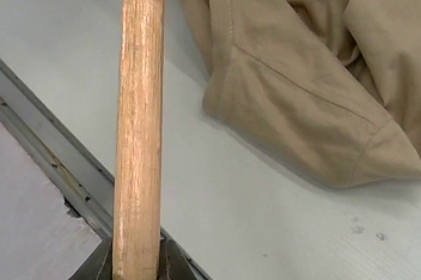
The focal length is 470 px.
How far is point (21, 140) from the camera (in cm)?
46.1
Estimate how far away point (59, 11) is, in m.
0.494
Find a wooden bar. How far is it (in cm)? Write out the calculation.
Pixel: (136, 143)
Endpoints: (115, 188), (161, 189)
Size in pixels = sqrt((161 - 115)**2 + (189 - 188)**2) = 46 px
Actual size ~ 1.1 cm
Depth = focal length * actual size / size in pixels = 470 * 1.1 / 46 = 11.2 cm
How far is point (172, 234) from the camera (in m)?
0.378
